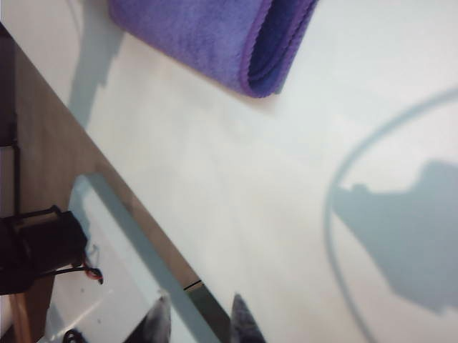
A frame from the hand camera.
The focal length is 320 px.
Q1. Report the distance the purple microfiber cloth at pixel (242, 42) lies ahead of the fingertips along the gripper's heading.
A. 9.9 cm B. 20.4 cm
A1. A

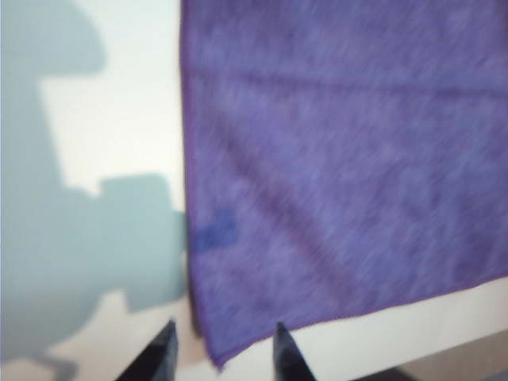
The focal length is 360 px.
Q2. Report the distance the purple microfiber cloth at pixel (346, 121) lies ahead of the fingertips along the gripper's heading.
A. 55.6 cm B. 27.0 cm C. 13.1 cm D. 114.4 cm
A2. C

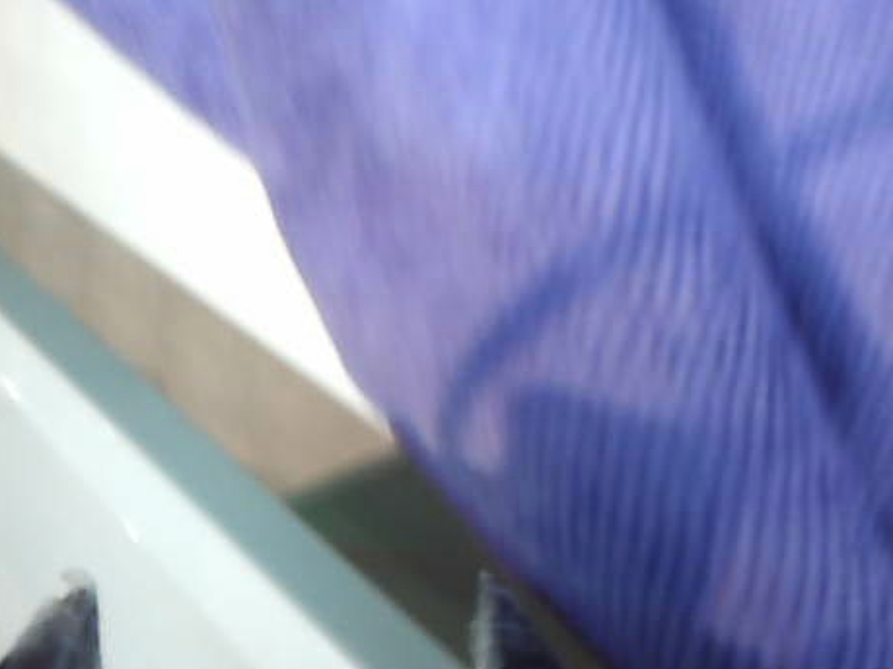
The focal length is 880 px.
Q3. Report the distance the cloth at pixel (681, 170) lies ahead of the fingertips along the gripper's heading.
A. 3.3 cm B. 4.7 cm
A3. A

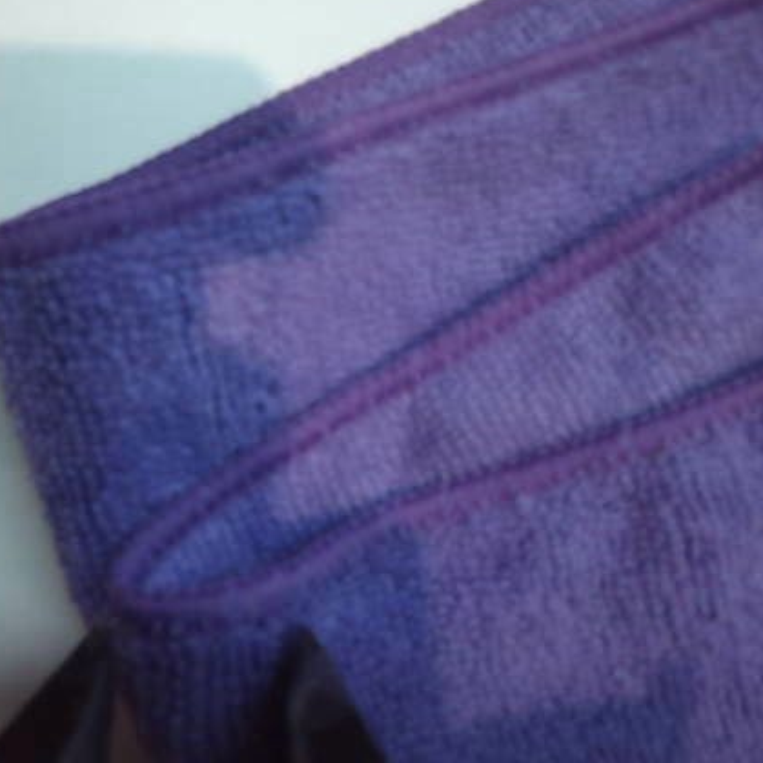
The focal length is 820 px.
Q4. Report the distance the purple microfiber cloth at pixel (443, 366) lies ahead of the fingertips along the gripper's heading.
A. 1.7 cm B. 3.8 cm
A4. B

